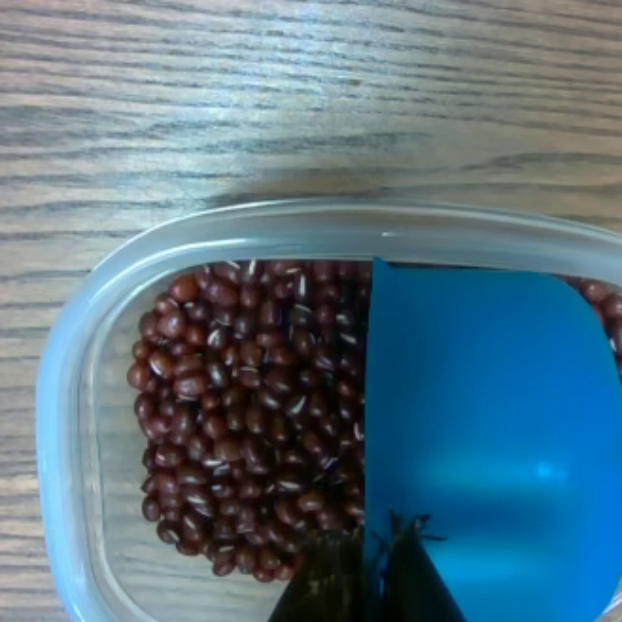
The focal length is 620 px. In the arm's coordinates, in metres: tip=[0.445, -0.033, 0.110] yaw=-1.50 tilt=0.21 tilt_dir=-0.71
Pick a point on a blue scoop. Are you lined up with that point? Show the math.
Blue scoop: pixel (498, 454)
Going straight down, the gripper lands at: (346, 405)
Offset right in the image ≈ 0.026 m
Offset up in the image ≈ 0.004 m
Image right, in the arm's axes = (cos(yaw), sin(yaw)) = (cos(-1.50), sin(-1.50)) = (0.071, -0.997)
Image up, in the arm's axes = (-sin(yaw), cos(yaw)) = (0.997, 0.071)
Move = offset right × image right + offset up × image up = 0.026 × (0.071, -0.997) + 0.004 × (0.997, 0.071) = (0.006, -0.026) m
New position = tip + move = (0.445, -0.033) + (0.006, -0.026) = (0.451, -0.059) m
Length of the move = √(0.006² + (-0.026)²) = 0.027 m
Lined up (within 0.02 m)? 0.027 ≥ 0.02, so no
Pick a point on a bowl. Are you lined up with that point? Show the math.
Bowl: pixel (163, 587)
Going straight down, the gripper lands at: (346, 405)
Offset right in the image ≈ -0.064 m
Offset up in the image ≈ -0.090 m
Image right, in the arm's axes = (cos(yaw), sin(yaw)) = (cos(-1.50), sin(-1.50)) = (0.071, -0.997)
Image up, in the arm's axes = (-sin(yaw), cos(yaw)) = (0.997, 0.071)
Move = offset right × image right + offset up × image up = -0.064 × (0.071, -0.997) + (-0.090) × (0.997, 0.071) = (-0.094, 0.057) m
New position = tip + move = (0.445, -0.033) + (-0.094, 0.057) = (0.351, 0.024) m
Length of the move = √((-0.094)² + 0.057²) = 0.110 m
Lined up (within 0.02 m)? 0.110 ≥ 0.02, so no
